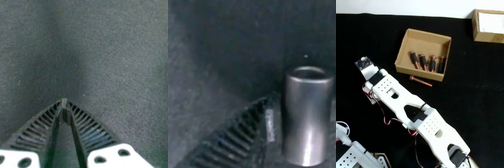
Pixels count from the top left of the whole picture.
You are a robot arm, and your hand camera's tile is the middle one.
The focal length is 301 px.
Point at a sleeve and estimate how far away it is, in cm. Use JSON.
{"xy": [309, 115], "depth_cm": 11.1}
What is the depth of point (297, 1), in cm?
12.3
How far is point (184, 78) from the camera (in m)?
0.136
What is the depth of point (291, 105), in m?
0.112
